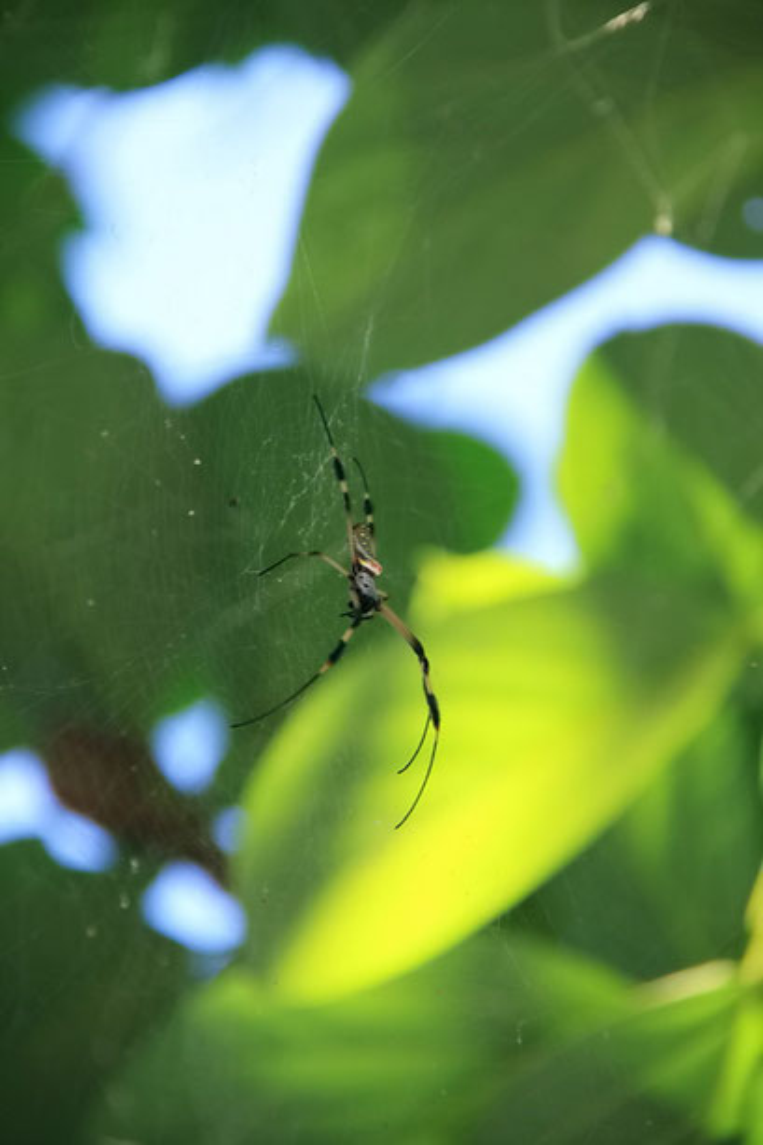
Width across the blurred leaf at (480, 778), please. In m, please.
0.07 meters
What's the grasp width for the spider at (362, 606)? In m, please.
0.05 meters
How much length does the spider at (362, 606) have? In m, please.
0.11 meters
